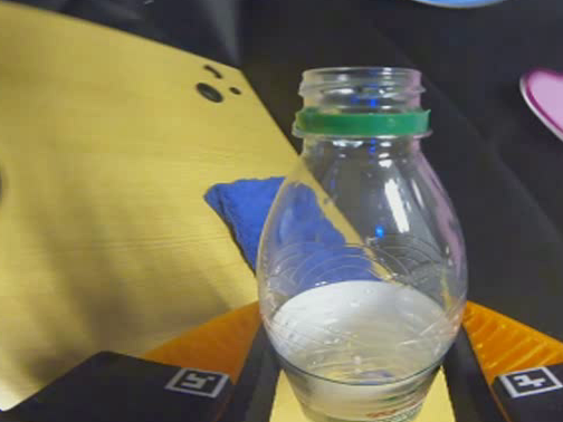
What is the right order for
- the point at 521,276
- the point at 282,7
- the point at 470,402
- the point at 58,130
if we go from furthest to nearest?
the point at 282,7 → the point at 521,276 → the point at 58,130 → the point at 470,402

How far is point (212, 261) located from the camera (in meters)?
0.323

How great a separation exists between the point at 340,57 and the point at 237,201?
0.927ft

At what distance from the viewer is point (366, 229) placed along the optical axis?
0.290 ft

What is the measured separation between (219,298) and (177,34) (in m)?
0.501

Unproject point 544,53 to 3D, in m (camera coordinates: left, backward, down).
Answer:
(-0.285, -0.276, -0.197)

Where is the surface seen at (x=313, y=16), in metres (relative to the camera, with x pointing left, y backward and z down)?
(-0.036, -0.479, -0.344)

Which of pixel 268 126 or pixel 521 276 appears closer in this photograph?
pixel 521 276

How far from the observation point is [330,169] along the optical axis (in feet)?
0.298

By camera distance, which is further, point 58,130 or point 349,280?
point 58,130

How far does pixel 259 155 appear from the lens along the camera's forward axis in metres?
0.494

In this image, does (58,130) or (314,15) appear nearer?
(58,130)

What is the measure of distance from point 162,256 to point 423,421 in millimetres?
346

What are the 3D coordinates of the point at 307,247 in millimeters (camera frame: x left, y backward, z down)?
(-7, -94, 11)

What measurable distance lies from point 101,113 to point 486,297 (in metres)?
0.519

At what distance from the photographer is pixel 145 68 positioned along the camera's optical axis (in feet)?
1.439

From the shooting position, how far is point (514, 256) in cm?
35.6

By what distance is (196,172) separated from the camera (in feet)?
1.266

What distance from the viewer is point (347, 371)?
0.096 meters

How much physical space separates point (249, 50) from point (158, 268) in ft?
1.579

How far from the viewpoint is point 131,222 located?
0.288m

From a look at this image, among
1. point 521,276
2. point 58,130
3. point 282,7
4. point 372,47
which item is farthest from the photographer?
point 282,7

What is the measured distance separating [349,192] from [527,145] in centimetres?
35.0
